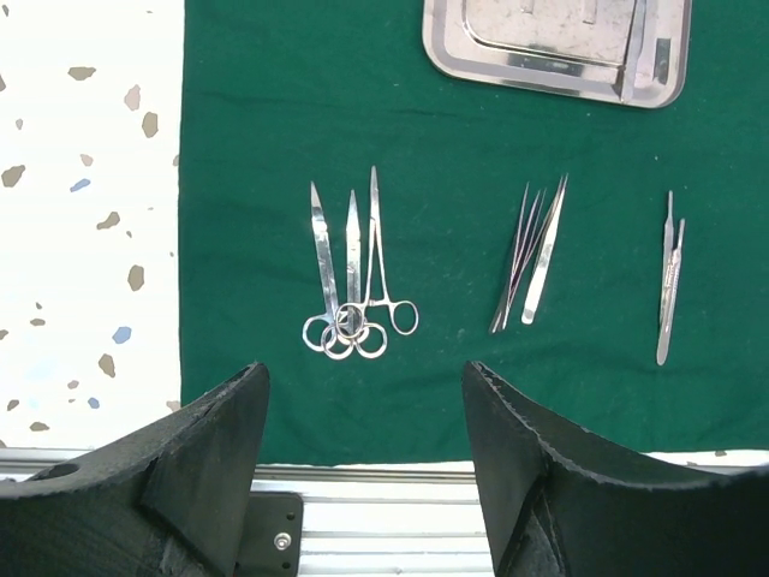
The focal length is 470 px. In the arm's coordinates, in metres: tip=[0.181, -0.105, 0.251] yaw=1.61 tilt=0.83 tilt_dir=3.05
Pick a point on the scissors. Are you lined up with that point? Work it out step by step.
Scissors: pixel (349, 309)
Spot straight below the gripper: (336, 316)
Error right in the picture: about 0.010 m
Error up in the picture: about 0.006 m
Picture right, in the arm's axes = (cos(yaw), sin(yaw)) = (cos(1.61), sin(1.61)) = (-0.039, 0.999)
Picture up, in the arm's axes = (-sin(yaw), cos(yaw)) = (-0.999, -0.039)
Move = error right * picture right + error up * picture up = 0.010 * (-0.039, 0.999) + 0.006 * (-0.999, -0.039) = (-0.006, 0.010) m
New position = tip + move = (0.181, -0.105) + (-0.006, 0.010) = (0.175, -0.095) m
Distance to move = sqrt((-0.006)^2 + 0.010^2) = 0.012 m
Lined up (within 0.02 m)? 0.012 < 0.02, so yes
